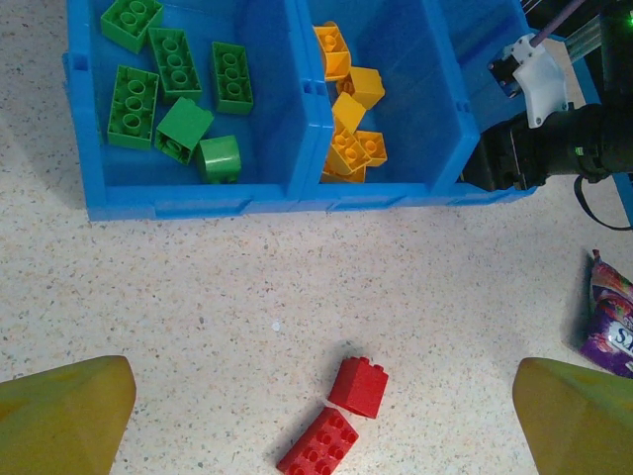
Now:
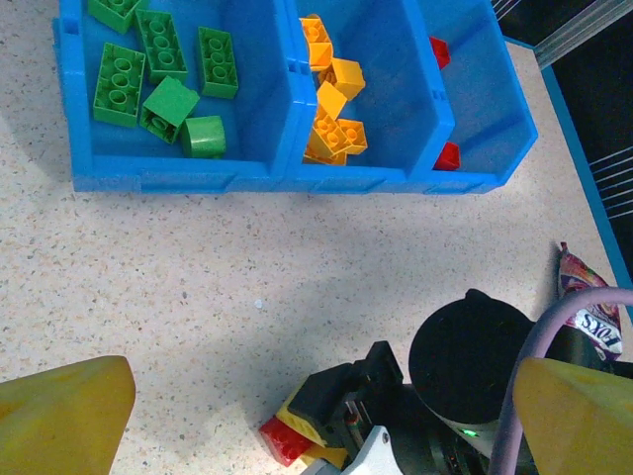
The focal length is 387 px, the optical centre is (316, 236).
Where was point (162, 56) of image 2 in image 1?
[176, 76]
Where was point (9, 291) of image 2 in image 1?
[29, 322]
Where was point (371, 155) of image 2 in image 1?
[391, 167]
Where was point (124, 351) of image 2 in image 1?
[141, 377]
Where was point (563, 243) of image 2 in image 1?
[595, 251]
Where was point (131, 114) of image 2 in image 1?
[144, 138]
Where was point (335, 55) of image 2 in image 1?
[353, 64]
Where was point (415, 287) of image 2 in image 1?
[437, 303]
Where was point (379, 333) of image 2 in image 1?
[399, 353]
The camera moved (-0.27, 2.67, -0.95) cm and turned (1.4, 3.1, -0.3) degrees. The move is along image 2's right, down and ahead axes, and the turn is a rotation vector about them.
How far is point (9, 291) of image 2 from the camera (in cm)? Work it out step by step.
Match in image 1: (29, 322)
Lens distortion: small
Corrected for the turn = (29, 322) rotated by (-1.4, -3.1, 0.3) degrees = (-7, 334)
Parallax in y = 334 − 291 = 43 px
Pixels from centre = 334 − 236 = 98 px
Depth = (focal length × move down − pixels from centre × move ahead) ÷ parallax = (387 × 2.67 − 98 × (-0.95)) ÷ 43 = (1033.29 − (-93.1)) ÷ 43 = 1126.39 ÷ 43 = 26.2 cm
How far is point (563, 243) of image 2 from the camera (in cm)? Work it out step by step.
Match in image 1: (595, 251)
Lens distortion: small
Corrected for the turn = (595, 251) rotated by (-1.4, -3.1, 0.3) degrees = (565, 261)
Parallax in y = 261 − 243 = 18 px
Pixels from centre = 261 − 236 = 25 px
Depth = (focal length × move down − pixels from centre × move ahead) ÷ parallax = (387 × 2.67 − 25 × (-0.95)) ÷ 18 = (1033.29 − (-23.75)) ÷ 18 = 1057.04 ÷ 18 = 58.7 cm
